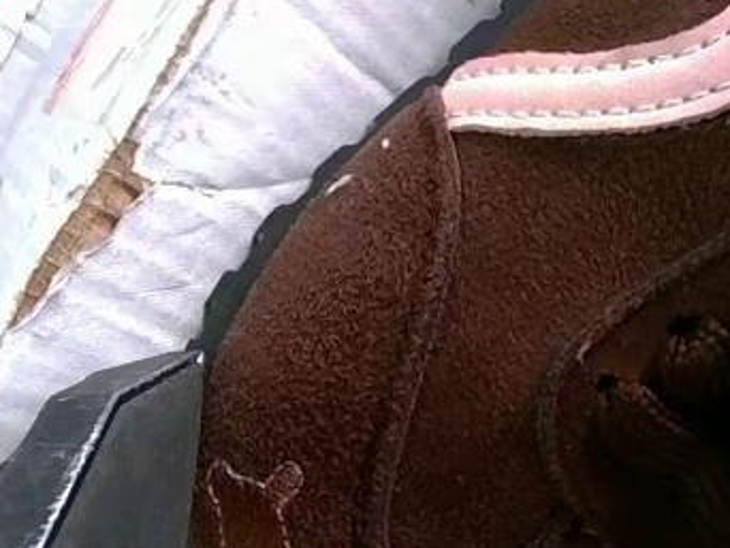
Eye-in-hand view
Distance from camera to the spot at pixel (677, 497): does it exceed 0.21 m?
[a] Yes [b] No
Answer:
[b]
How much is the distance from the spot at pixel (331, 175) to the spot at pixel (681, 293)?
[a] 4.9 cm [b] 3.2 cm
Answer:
[a]
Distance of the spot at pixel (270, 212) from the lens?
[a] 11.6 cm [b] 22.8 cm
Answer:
[a]
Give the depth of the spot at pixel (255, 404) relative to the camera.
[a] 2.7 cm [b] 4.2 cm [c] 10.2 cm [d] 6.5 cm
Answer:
[c]
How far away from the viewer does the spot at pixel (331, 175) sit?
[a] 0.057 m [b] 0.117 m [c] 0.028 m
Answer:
[b]
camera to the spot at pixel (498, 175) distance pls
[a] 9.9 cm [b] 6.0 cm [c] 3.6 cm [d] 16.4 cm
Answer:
[a]
